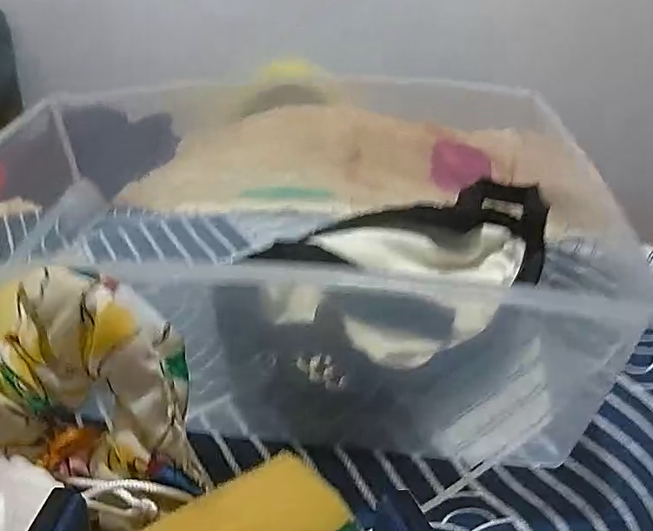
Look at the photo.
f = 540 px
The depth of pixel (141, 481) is 12 cm.
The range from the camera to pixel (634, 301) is 12 cm.
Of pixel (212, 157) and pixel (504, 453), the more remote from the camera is pixel (212, 157).
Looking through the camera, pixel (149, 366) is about 12 cm away.
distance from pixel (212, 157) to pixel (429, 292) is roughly 19 cm
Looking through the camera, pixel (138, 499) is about 12 cm away.
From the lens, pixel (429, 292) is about 12 cm away.
